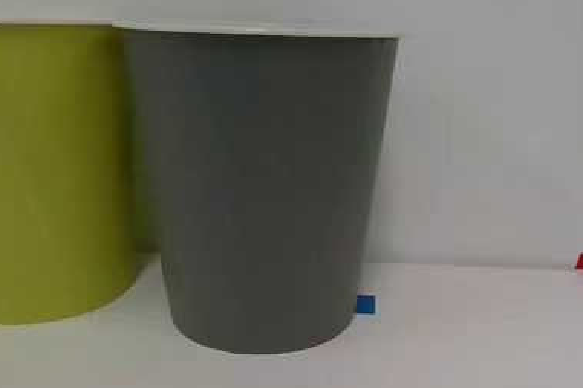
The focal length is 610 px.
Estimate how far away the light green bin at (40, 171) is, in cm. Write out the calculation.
True span ≈ 22.9 cm
Opposite edges: (58, 25), (58, 320)
Span in pixels = 320 − 25 = 295 px
Depth = focal length × true span ÷ span in pixels = 610 × 22.9 ÷ 295 = 47.4 cm
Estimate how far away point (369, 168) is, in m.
0.44
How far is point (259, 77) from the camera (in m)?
0.36
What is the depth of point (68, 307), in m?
0.49
